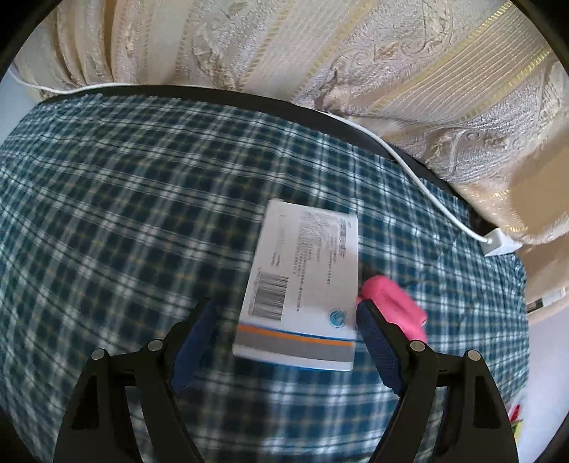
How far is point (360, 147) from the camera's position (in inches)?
9.56

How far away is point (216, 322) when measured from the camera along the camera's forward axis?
11.9 cm

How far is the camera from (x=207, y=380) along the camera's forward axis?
10.2 centimetres

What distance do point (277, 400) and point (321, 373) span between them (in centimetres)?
3.3

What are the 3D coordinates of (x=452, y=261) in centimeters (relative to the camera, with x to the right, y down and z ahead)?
(19.5, 2.4, 20.1)

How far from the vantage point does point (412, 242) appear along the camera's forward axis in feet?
0.636

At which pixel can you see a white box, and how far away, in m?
[305, 281], 0.117 m

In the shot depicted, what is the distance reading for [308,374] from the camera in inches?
4.65

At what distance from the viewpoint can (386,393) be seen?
0.121 metres

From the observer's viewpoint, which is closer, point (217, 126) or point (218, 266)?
point (218, 266)

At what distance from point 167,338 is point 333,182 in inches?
7.24

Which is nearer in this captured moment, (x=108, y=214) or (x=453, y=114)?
(x=108, y=214)

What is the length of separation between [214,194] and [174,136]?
89 millimetres

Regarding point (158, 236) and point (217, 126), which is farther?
point (217, 126)

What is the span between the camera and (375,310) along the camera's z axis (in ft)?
0.314

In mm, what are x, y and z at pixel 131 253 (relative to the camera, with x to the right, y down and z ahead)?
(-105, 8, 122)

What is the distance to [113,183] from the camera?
13.9cm

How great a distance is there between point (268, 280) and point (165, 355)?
0.067m
